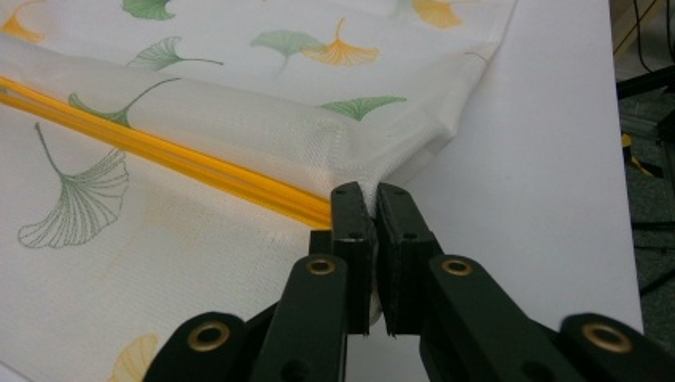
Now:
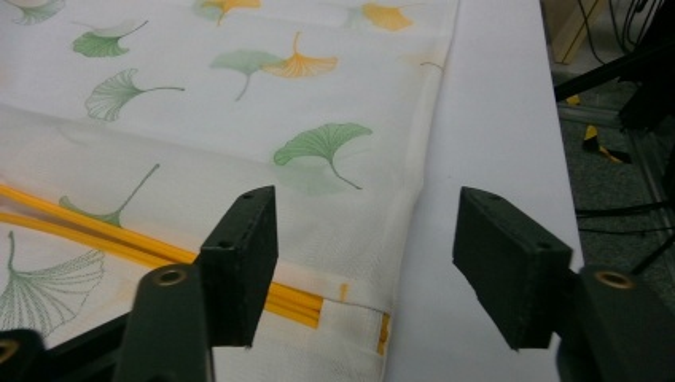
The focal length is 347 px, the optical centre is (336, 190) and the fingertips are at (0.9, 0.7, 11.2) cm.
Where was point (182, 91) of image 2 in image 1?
[220, 65]
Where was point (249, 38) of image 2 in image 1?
[289, 19]
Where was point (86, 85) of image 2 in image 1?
[131, 45]
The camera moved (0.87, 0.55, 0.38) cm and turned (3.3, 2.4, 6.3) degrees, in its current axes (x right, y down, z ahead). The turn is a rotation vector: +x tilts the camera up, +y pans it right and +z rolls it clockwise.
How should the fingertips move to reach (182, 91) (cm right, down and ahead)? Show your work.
Same point in image 1: (220, 65)
Lens distortion: small, but the point shifts too little to triangulate reliably
Estimated depth ≈ 23.2 cm
Right of the camera = (x - centre x) × depth / focal length = (182 - 336) × 23.2 / 347 = -10.3 cm
Down from the camera = (y - centre y) × depth / focal length = (91 - 190) × 23.2 / 347 = -6.6 cm
From the fingertips = (right, down, depth) - fingertips = (-10.3, -6.6, 23.2) - (0.9, 0.7, 11.2) = (-11.2, -7.3, 12.0) cm
Between the fingers? no
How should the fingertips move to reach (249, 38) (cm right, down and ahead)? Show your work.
Same point in image 1: (289, 19)
Lens distortion: small, but the point shifts too little to triangulate reliably
Estimated depth ≈ 27.3 cm
Right of the camera = (x - centre x) × depth / focal length = (249 - 336) × 27.3 / 347 = -6.8 cm
Down from the camera = (y - centre y) × depth / focal length = (38 - 190) × 27.3 / 347 = -12.0 cm
From the fingertips = (right, down, depth) - fingertips = (-6.8, -12.0, 27.3) - (0.9, 0.7, 11.2) = (-7.7, -12.7, 16.1) cm
Between the fingers? no
